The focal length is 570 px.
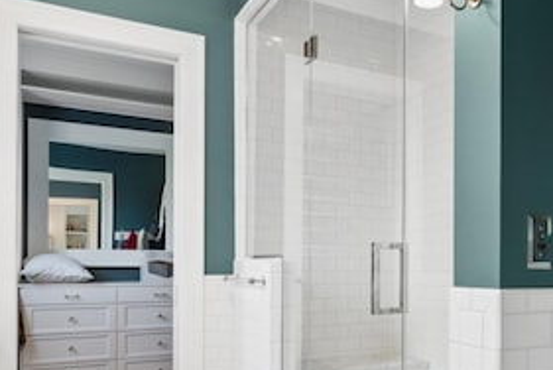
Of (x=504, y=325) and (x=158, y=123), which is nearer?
(x=504, y=325)

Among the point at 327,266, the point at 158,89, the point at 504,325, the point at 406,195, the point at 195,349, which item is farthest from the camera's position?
the point at 158,89

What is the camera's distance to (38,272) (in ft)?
15.6

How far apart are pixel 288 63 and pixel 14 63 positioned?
1.23m

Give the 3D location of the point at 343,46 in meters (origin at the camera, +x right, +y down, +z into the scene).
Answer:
(0.30, -0.58, 2.52)

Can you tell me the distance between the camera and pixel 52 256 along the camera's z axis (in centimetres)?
484

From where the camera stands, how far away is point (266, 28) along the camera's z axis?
10.4ft

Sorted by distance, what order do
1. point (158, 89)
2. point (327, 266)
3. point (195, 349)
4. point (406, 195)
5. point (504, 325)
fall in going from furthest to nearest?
point (158, 89), point (195, 349), point (327, 266), point (406, 195), point (504, 325)

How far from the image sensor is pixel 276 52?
302 cm

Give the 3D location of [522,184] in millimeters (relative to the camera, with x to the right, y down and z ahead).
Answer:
(585, -6, 1294)

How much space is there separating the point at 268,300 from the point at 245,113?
1084mm

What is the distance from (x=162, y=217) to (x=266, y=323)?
8.97ft

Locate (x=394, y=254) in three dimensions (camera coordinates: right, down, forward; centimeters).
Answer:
(44, 26, 209)

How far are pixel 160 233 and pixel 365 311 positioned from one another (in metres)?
3.24

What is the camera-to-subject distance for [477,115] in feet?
4.51

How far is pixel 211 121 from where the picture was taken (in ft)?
10.7

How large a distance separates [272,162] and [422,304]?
4.19 ft

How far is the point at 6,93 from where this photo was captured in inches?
117

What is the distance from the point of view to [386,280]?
2.11 m

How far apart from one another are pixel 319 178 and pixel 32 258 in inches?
121

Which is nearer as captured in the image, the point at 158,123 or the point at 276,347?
the point at 276,347

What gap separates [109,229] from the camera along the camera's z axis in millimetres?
5145

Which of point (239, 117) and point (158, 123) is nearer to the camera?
point (239, 117)
